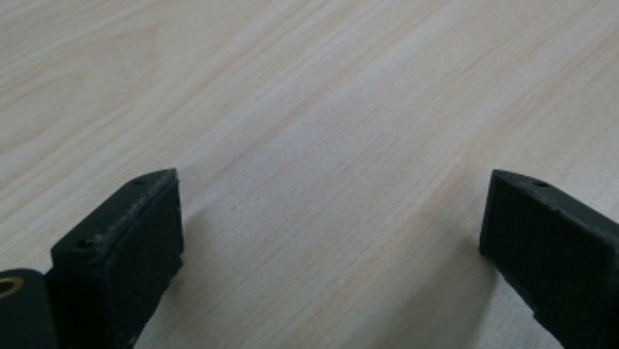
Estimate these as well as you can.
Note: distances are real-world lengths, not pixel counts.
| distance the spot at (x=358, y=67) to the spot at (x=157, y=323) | 10 cm. |
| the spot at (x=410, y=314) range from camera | 10 cm. |
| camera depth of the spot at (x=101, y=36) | 13 cm. |
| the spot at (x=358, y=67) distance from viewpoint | 13 cm. |
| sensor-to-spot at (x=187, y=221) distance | 11 cm. |
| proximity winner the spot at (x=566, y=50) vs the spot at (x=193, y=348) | The spot at (x=193, y=348). |
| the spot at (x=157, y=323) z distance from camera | 10 cm. |
